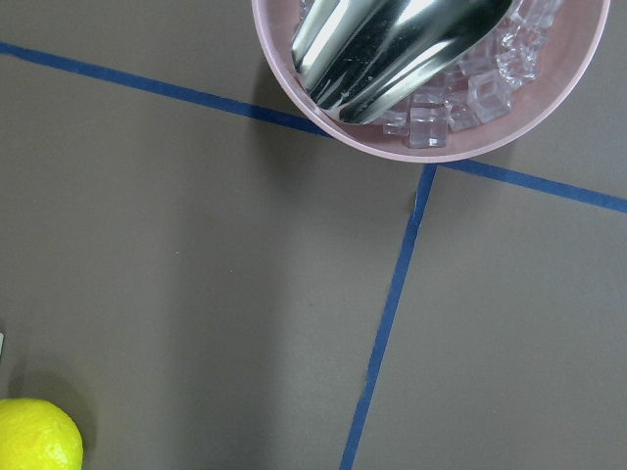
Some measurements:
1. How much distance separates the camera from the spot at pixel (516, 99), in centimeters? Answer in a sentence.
Along the camera's viewing axis, the spot at pixel (516, 99) is 29.3 cm out.
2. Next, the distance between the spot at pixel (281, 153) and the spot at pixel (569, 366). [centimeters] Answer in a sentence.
The segment joining the spot at pixel (281, 153) and the spot at pixel (569, 366) has a length of 28.8 cm.
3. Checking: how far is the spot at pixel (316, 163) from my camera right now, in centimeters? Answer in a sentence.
The camera sees the spot at pixel (316, 163) at a depth of 35.8 cm.
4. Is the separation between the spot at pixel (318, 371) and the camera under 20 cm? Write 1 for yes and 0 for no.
0
